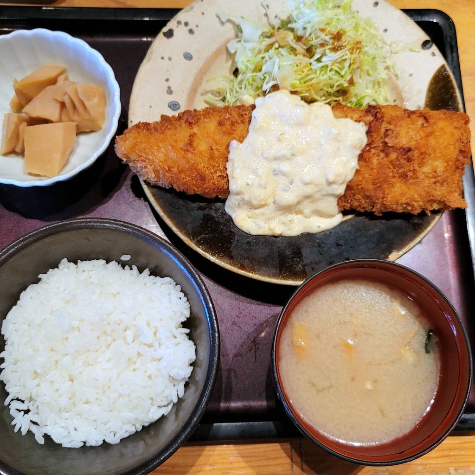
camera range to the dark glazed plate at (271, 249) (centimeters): 38.0
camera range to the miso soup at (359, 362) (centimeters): 32.2
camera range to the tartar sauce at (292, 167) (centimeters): 37.5
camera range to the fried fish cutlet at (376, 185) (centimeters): 38.1
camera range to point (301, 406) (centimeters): 31.7
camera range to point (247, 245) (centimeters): 38.0
